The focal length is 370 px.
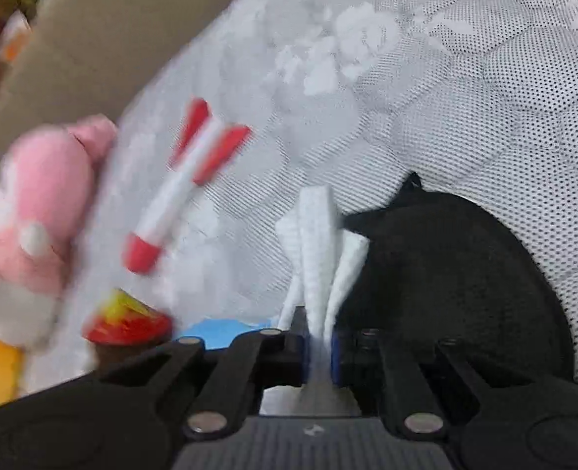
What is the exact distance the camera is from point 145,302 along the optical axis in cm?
32.4

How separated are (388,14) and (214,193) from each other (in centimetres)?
21.4

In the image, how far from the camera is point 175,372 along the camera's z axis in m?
0.073

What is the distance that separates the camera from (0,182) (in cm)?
48.6

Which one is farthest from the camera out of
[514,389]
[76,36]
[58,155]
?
[76,36]

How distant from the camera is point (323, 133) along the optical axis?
0.252 meters

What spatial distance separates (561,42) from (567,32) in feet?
0.045

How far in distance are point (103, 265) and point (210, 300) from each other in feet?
0.851

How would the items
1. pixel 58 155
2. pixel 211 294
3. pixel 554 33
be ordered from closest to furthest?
1. pixel 554 33
2. pixel 211 294
3. pixel 58 155

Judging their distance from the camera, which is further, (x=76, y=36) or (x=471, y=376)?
(x=76, y=36)

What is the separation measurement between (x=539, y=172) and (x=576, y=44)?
0.093m

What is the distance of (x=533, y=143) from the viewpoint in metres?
0.147

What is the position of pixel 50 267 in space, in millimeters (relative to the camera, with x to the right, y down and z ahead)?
(-376, 51, 492)

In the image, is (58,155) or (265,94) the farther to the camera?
(58,155)

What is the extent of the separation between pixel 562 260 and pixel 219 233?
23.4 centimetres

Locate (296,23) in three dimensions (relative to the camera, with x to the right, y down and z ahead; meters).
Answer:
(0.005, -0.239, 0.368)

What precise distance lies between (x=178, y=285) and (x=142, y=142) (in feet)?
1.083

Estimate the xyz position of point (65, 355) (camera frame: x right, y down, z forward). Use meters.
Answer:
(-0.314, 0.166, 0.428)

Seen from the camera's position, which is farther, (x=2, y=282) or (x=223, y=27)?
(x=223, y=27)

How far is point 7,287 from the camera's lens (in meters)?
0.423

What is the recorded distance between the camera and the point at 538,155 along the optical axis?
0.468 feet

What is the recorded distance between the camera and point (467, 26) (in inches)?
7.86

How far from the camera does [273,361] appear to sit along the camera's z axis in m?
0.090
